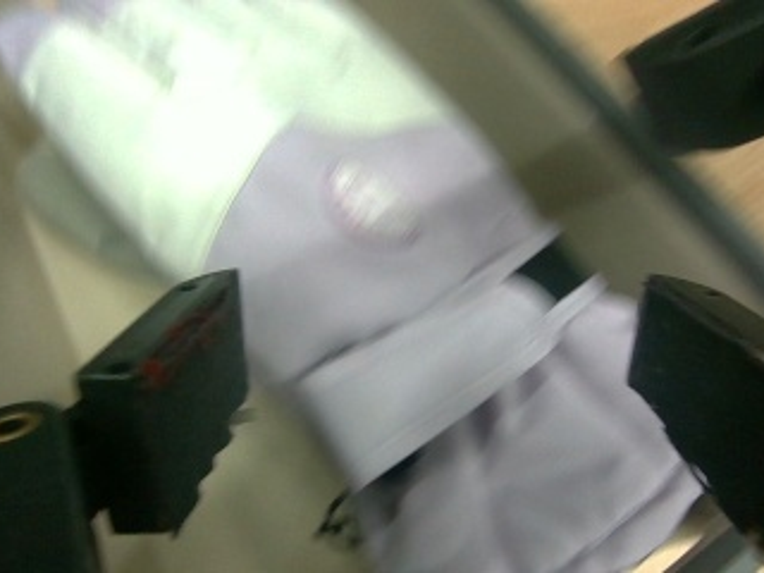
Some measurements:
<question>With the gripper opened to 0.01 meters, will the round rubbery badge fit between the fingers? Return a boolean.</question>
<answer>false</answer>
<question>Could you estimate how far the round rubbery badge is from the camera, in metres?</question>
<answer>0.141 meters.</answer>
